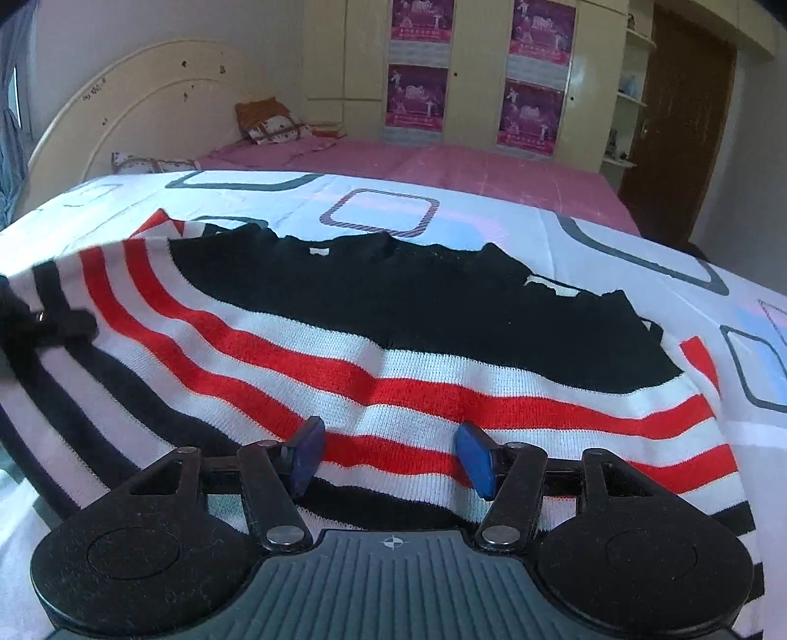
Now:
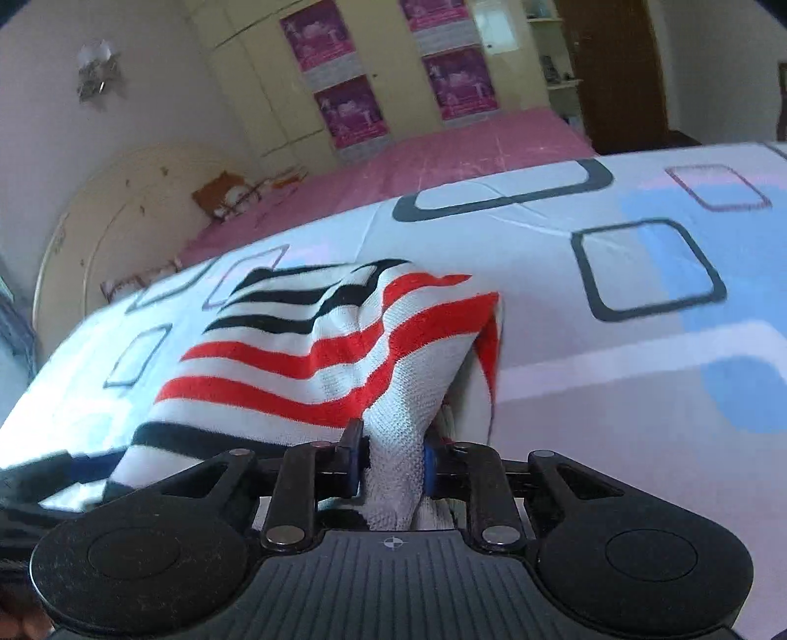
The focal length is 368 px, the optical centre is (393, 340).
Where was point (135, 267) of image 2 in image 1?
[153, 151]
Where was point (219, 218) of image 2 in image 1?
[250, 139]
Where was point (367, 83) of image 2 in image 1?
[445, 78]
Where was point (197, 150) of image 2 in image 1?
[259, 65]
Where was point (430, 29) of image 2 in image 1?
[527, 58]
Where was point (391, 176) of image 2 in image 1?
[450, 175]
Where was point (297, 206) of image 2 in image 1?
[337, 161]
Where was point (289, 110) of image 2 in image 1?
[359, 68]
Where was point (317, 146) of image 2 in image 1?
[368, 114]
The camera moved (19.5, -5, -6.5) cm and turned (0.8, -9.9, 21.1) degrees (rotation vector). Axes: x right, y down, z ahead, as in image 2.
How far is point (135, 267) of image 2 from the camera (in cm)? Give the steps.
Same point in image 1: (153, 151)
Lens distortion: too large to triangulate
Estimated depth ≈ 132.5 cm
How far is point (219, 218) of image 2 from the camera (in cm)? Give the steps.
Same point in image 1: (250, 139)
Lens distortion: too large to triangulate
Estimated depth ≈ 179.4 cm
